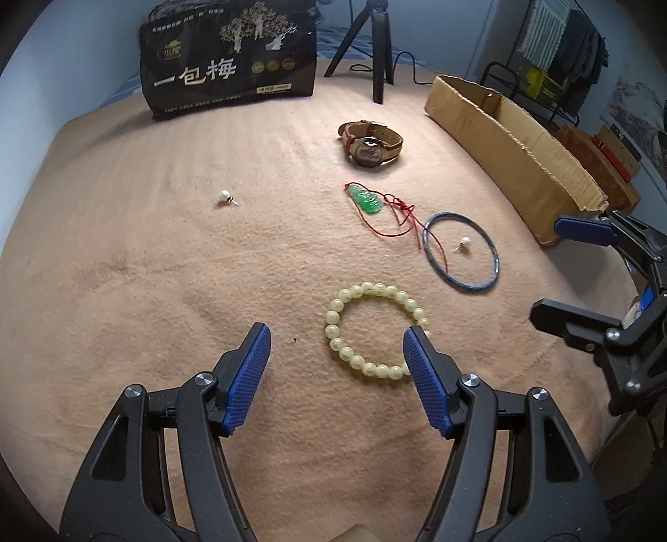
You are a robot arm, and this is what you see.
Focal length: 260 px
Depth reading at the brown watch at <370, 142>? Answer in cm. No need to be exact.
21
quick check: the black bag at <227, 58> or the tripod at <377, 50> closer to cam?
black bag
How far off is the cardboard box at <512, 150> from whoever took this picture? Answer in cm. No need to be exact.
19
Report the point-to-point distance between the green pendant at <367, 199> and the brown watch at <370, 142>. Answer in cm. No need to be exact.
6
